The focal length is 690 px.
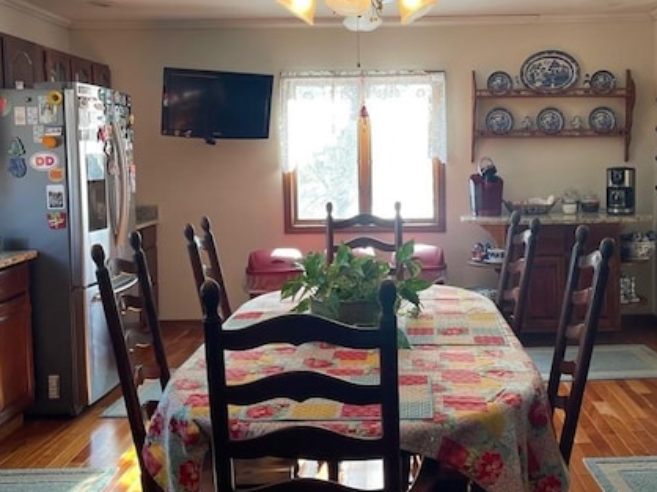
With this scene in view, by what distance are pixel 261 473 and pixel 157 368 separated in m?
0.50

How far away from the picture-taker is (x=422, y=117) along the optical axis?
527cm

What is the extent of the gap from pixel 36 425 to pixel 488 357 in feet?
8.94

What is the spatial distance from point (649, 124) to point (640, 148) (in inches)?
7.7

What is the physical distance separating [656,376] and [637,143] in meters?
1.94

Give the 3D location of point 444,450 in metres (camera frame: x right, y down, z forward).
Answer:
(0.27, 0.48, 1.63)

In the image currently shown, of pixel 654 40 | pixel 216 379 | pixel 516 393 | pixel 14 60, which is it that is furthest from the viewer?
pixel 654 40

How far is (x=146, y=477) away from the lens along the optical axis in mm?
2164

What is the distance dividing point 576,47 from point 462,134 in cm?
110

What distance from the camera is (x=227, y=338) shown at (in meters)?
1.45

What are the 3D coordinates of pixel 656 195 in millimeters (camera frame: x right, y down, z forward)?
(2548, -385, 5119)

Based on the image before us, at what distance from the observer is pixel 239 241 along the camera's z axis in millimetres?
5573

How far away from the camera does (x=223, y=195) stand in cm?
553

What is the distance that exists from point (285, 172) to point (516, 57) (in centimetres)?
202

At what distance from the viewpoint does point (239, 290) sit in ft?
18.5

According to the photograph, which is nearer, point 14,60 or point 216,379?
point 216,379

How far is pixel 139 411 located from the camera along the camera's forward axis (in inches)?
84.3

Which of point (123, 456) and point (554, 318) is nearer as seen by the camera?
point (123, 456)

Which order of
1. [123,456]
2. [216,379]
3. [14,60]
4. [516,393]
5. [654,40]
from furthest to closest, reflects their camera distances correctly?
1. [654,40]
2. [14,60]
3. [123,456]
4. [516,393]
5. [216,379]

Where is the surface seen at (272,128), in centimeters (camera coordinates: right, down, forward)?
(-43, -93, 540)

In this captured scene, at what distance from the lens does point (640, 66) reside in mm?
5057

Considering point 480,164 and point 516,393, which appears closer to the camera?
point 516,393

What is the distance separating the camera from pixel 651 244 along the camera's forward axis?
15.5 ft
